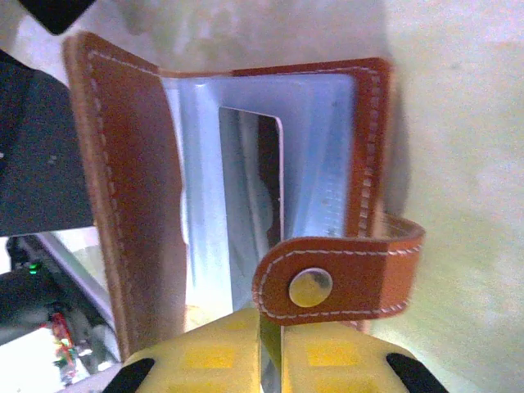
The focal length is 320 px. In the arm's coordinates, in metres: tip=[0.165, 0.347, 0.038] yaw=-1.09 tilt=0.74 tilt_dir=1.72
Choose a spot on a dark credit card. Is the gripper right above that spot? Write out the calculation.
Dark credit card: pixel (250, 188)
Spot straight below the gripper: (318, 287)
Error right in the image ~ -0.024 m
Error up in the image ~ 0.035 m
Image right, in the arm's axes = (cos(yaw), sin(yaw)) = (cos(-1.09), sin(-1.09)) = (0.462, -0.887)
Image up, in the arm's axes = (-sin(yaw), cos(yaw)) = (0.887, 0.462)
Move = error right * image right + error up * image up = -0.024 * (0.462, -0.887) + 0.035 * (0.887, 0.462) = (0.020, 0.037) m
Target = tip + move = (0.165, 0.347) + (0.020, 0.037) = (0.185, 0.384) m
Distance to move = sqrt(0.020**2 + 0.037**2) = 0.042 m
Lined up (within 0.02 m)? 0.042 >= 0.02, so no
